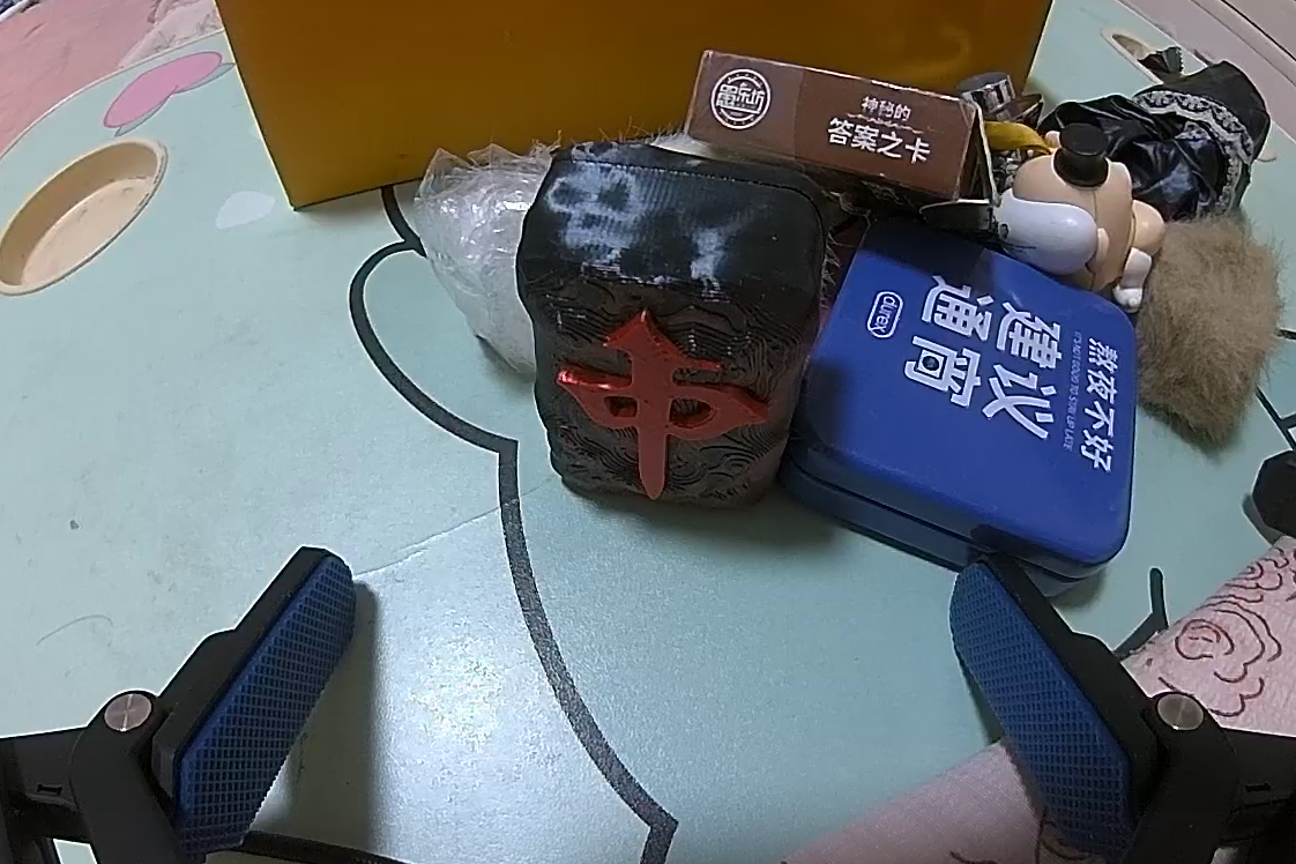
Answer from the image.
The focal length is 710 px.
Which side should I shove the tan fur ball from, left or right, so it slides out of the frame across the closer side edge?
left
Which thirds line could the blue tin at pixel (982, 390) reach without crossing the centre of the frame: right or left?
right
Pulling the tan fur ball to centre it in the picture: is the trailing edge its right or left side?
right
